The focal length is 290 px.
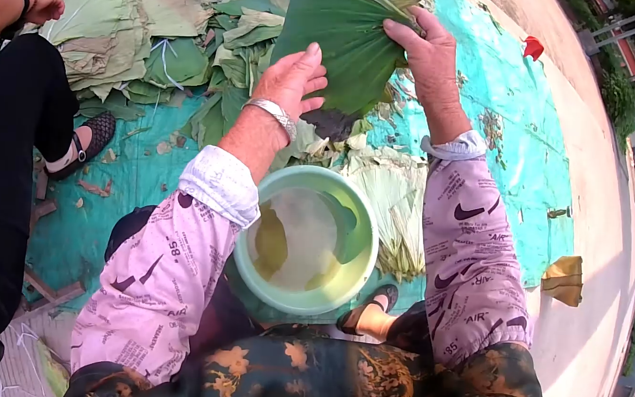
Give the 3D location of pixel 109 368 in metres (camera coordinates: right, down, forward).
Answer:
(-0.152, 0.125, 0.148)

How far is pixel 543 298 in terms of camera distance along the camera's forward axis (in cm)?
128.3

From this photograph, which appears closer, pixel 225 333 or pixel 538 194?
pixel 225 333

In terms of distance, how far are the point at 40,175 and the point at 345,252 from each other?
0.852 meters

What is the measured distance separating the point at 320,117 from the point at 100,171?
0.567 meters

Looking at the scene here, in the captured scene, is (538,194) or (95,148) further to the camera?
(538,194)

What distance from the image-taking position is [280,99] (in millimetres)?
267

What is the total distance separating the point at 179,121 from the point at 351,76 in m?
0.519

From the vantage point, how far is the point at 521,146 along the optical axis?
137.2 centimetres

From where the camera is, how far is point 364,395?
22.0cm

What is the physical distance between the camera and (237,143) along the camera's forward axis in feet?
0.843

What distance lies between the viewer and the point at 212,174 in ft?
0.794

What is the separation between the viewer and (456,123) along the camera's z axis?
283 mm

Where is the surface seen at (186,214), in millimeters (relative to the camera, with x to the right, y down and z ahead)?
(-114, 13, 237)

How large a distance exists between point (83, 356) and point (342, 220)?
683 millimetres

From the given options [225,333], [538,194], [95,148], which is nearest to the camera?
[225,333]

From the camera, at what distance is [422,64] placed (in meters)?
0.272

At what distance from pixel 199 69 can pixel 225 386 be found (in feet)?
2.425

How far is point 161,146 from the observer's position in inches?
26.00

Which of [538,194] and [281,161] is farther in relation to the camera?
[538,194]

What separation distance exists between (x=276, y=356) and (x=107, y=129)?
2.262 ft

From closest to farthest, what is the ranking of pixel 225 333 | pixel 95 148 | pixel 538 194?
pixel 225 333, pixel 95 148, pixel 538 194

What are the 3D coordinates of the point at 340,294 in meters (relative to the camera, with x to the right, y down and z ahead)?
(0.058, 0.229, 0.678)
